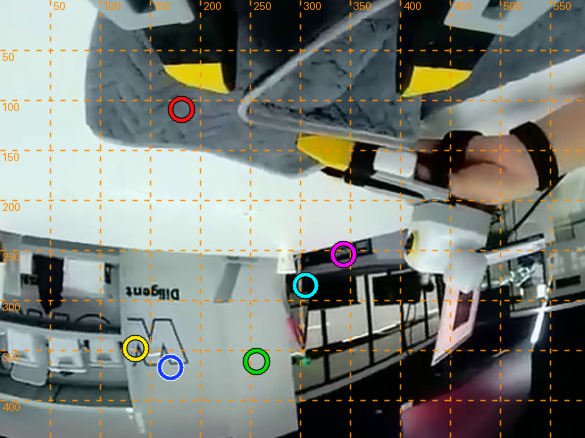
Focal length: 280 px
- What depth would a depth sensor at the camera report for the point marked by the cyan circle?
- approximately 341 cm
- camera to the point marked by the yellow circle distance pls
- approximately 208 cm
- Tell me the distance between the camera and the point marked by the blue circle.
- approximately 220 cm
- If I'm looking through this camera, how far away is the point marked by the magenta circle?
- approximately 253 cm
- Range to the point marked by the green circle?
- approximately 251 cm
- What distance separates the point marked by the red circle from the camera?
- approximately 19 cm
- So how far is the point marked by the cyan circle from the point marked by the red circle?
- approximately 335 cm
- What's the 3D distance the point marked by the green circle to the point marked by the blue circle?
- approximately 86 cm
